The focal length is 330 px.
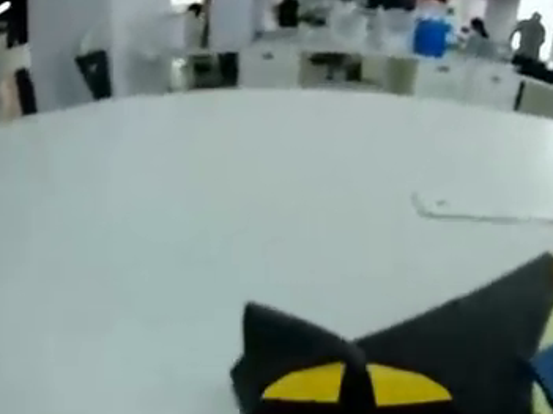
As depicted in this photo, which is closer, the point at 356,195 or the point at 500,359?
the point at 500,359

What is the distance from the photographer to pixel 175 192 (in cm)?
43.2

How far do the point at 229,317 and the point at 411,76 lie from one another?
7.291ft

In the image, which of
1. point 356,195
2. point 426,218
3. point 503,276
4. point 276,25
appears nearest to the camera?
point 503,276

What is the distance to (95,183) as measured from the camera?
47.7 cm

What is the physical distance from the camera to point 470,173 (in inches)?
17.66

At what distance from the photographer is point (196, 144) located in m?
0.576

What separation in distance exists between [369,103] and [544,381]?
2.412 ft

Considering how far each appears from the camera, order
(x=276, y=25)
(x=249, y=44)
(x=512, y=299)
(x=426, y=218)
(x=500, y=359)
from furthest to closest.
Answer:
(x=276, y=25) → (x=249, y=44) → (x=426, y=218) → (x=512, y=299) → (x=500, y=359)

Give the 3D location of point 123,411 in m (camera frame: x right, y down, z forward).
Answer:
(-0.117, 0.137, 0.185)

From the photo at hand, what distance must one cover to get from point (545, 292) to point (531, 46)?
187.30 inches

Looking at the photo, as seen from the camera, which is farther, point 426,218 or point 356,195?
point 356,195

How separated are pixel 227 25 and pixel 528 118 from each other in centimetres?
192.3

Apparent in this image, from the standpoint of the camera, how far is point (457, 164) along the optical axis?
1.569 feet

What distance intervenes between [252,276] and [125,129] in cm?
56.5

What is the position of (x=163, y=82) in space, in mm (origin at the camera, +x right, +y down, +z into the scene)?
(-1020, -1054, 2638)

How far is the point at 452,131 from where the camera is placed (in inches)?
24.19

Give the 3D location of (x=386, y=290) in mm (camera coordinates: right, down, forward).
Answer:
(93, 72, 268)

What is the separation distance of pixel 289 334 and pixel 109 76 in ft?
8.498

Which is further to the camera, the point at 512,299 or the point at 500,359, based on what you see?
the point at 512,299

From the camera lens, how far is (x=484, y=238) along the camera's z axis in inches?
12.44

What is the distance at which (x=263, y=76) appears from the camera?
6.987ft

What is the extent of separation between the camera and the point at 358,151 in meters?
0.517
